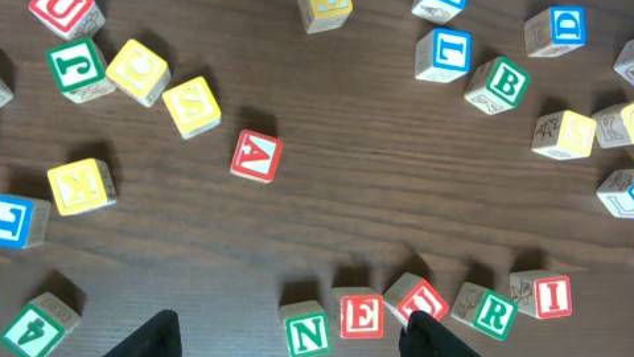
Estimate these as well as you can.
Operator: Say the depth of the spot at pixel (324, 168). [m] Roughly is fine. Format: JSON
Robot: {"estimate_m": 0.33}
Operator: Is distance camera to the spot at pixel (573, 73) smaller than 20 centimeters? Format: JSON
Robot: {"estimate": false}
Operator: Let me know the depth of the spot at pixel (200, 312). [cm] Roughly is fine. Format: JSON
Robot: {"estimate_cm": 30}
